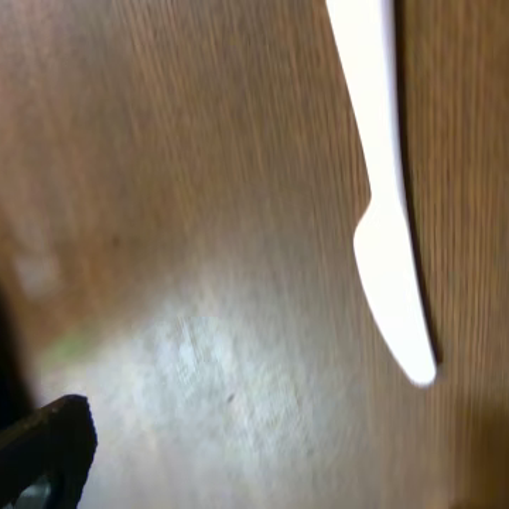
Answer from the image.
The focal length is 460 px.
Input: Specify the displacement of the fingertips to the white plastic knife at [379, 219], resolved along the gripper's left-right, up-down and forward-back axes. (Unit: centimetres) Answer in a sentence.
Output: That's 3 cm to the right, 1 cm up and 9 cm forward.
